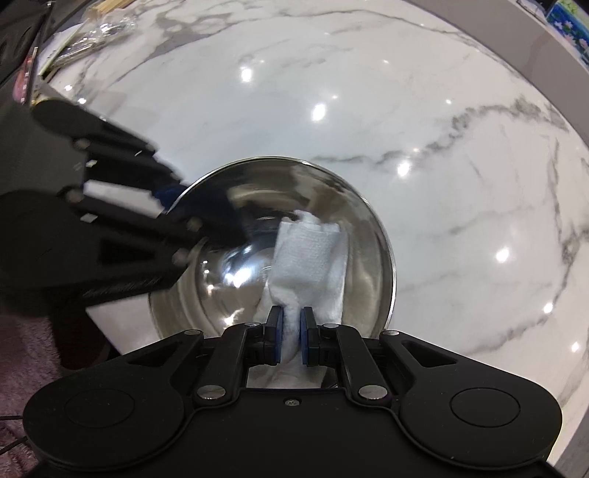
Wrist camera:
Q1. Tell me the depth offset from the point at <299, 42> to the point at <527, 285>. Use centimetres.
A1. approximately -9.5 centimetres

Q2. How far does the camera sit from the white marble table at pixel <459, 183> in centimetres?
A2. approximately 21.5 centimetres

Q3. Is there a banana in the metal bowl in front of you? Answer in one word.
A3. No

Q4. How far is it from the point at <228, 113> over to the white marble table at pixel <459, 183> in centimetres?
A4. approximately 23.9 centimetres

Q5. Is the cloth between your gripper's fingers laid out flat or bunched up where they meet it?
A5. Bunched up

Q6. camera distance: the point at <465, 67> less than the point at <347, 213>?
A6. nope

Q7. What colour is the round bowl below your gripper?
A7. Shiny silver

